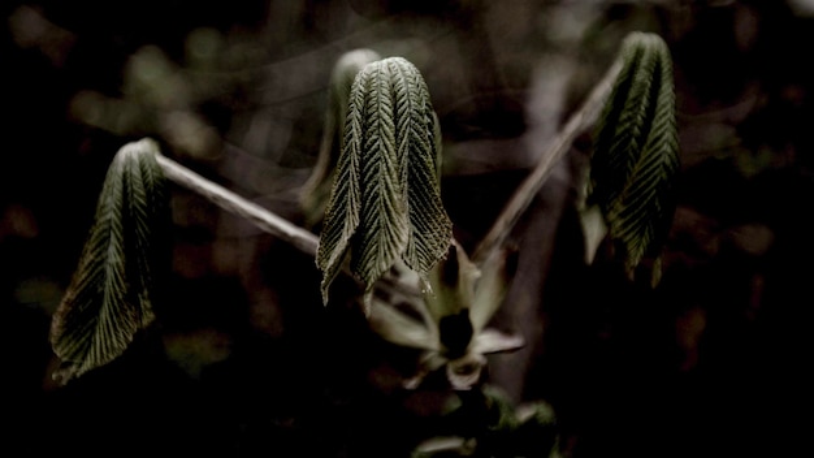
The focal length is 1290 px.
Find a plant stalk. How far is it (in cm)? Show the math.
Location: (545, 164)
Opposite edges: (475, 263), (620, 63)
Apparent size = sqrt((620 - 475)**2 + (263 - 63)**2) = 247 px
Physical size ~ 8.1 cm
Distance = focal length * physical size / apparent size = 1290 * 8.1 / 247 = 42.3 cm
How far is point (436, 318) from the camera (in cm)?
41.5
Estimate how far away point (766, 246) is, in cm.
55.1
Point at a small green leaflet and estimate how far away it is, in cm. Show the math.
Location: (386, 180)
Opposite edges: (368, 302), (399, 57)
Apparent size = sqrt((399 - 368)**2 + (302 - 57)**2) = 247 px
Physical size ~ 6.6 cm
Distance = focal length * physical size / apparent size = 1290 * 6.6 / 247 = 34.5 cm
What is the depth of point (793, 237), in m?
0.55
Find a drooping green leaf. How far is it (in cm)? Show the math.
Location: (636, 150)
Opposite edges: (631, 275), (644, 33)
Apparent size = sqrt((644 - 631)**2 + (275 - 33)**2) = 242 px
Physical size ~ 7.3 cm
Distance = focal length * physical size / apparent size = 1290 * 7.3 / 242 = 38.9 cm
